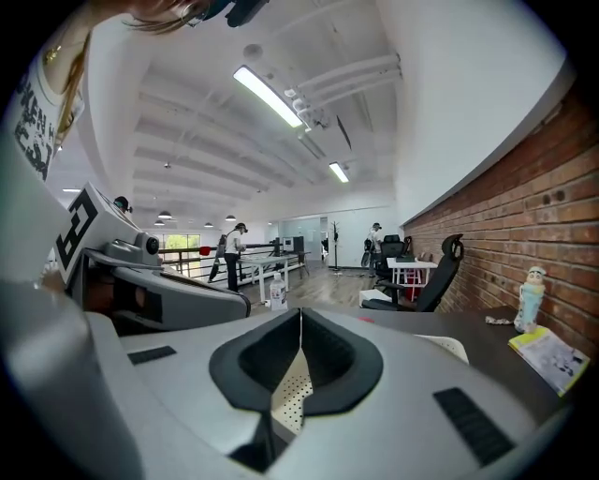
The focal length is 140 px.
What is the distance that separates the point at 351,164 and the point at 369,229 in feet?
7.198

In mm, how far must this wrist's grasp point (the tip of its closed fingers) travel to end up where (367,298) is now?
2108

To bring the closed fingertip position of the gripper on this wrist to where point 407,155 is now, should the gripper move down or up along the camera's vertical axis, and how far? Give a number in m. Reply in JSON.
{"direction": "up", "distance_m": 1.361}

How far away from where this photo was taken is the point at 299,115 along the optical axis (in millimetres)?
1551

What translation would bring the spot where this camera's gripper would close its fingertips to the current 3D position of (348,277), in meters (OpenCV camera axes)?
(1.382, 1.065, 3.809)

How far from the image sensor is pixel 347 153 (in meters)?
2.513

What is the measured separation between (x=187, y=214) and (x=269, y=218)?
148.47 inches

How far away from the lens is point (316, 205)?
5499 millimetres

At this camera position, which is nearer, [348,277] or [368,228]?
[348,277]

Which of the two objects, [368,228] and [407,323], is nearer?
[407,323]

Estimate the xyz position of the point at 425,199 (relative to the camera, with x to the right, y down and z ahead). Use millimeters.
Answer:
(1437, -457, 1292)

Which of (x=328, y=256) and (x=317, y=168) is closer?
(x=317, y=168)

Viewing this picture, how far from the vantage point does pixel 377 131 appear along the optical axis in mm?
2208

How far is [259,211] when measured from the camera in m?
6.641

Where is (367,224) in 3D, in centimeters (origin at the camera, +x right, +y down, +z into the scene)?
(226.1, -48.4, 456.2)

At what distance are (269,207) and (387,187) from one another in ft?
16.370

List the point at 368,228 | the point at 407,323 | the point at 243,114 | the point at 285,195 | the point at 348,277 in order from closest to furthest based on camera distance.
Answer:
the point at 407,323
the point at 243,114
the point at 348,277
the point at 368,228
the point at 285,195

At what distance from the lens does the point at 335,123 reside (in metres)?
1.770

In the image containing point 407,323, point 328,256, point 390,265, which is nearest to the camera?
point 407,323

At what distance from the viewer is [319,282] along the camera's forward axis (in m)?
3.613

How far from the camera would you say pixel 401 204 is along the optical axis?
115.11 inches

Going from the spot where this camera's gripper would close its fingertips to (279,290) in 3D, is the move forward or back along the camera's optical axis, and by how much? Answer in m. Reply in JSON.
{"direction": "forward", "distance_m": 0.489}

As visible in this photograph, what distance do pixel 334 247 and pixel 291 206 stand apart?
2523 millimetres

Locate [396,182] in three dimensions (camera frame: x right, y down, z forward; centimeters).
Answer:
(266.7, -158.1, 337.2)

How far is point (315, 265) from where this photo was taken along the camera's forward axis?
555.1 cm

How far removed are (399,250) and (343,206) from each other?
9.019 feet

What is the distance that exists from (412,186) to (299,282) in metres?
3.270
